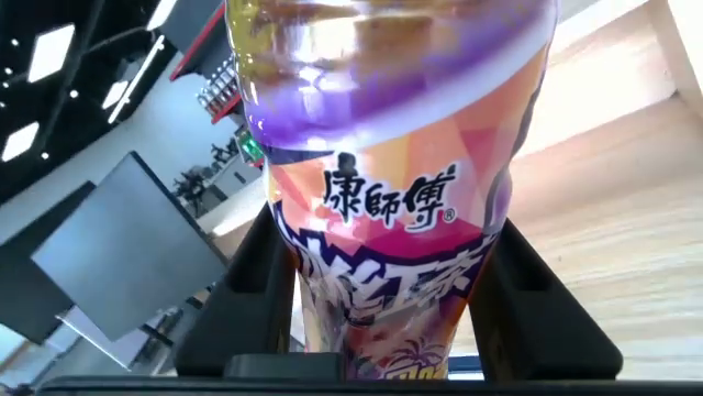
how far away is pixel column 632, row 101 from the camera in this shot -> 43.0 cm.
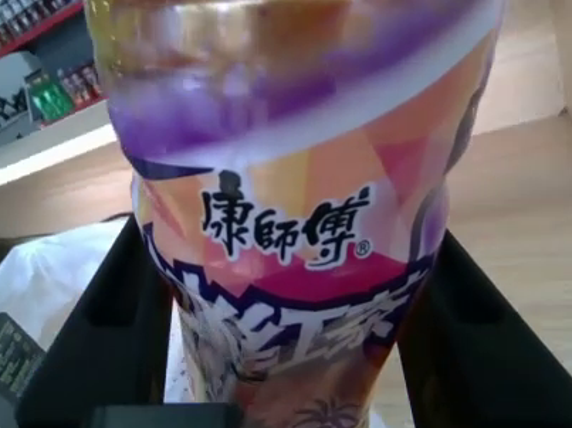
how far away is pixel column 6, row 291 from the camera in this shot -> 46.8 cm.
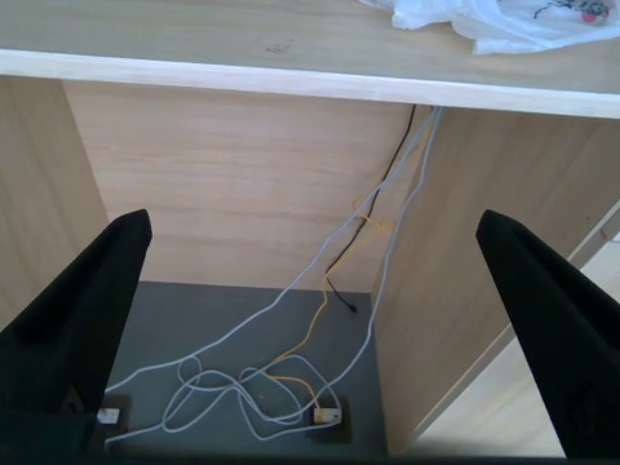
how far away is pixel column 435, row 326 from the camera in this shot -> 88.8 cm.
